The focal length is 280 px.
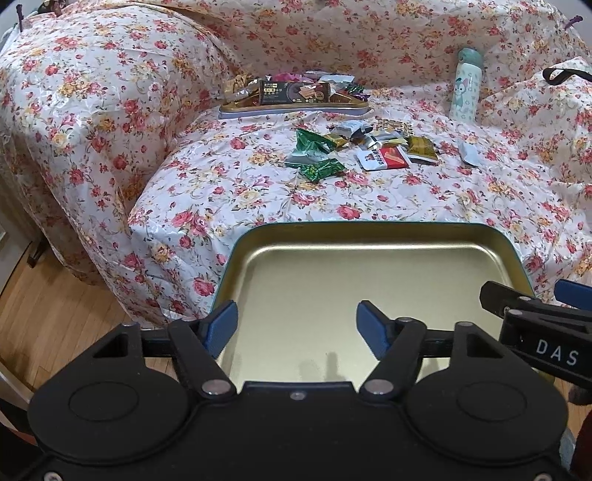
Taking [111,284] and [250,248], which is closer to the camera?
[250,248]

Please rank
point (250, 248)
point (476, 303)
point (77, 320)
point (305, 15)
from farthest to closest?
point (77, 320) > point (305, 15) > point (250, 248) > point (476, 303)

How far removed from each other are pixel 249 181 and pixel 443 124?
1.433ft

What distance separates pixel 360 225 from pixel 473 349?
223 mm

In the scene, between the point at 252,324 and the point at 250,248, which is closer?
the point at 252,324

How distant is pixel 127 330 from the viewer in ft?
0.260

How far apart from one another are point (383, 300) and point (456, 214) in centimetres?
15.1

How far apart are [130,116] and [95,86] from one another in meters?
0.084

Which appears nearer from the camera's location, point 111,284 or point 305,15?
point 111,284

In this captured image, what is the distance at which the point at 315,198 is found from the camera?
1.107 feet

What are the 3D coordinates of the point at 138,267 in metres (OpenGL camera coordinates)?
(-0.246, -0.040, -0.372)

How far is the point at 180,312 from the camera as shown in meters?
0.379

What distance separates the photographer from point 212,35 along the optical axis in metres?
0.489

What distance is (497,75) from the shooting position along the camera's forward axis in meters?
0.441

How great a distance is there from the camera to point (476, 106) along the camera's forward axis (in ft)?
1.602

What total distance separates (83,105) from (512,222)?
633 mm

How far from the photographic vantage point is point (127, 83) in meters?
0.326

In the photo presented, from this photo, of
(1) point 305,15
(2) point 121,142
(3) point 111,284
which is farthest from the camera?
(1) point 305,15

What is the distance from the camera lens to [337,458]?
3.9 cm

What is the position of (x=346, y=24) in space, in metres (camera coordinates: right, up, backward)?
(0.104, 0.478, -0.466)

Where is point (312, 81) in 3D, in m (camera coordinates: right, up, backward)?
(0.031, 0.352, -0.537)

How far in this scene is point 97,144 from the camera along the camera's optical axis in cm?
30.4

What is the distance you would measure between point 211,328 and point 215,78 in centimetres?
62.3
